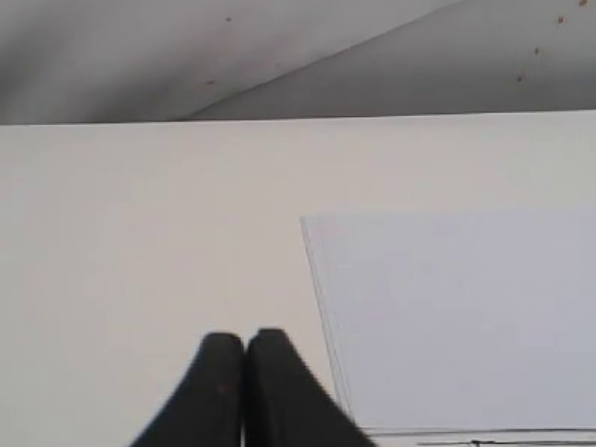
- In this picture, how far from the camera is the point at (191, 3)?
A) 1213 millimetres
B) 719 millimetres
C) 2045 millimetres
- B
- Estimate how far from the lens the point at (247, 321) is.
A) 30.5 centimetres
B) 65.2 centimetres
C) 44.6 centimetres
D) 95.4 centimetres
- C
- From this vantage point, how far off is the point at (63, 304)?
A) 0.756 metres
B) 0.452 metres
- B
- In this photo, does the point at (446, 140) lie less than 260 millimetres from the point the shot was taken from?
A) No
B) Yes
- A
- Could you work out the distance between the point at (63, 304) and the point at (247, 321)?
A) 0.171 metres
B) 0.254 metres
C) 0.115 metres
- C
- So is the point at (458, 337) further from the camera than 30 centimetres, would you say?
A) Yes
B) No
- A
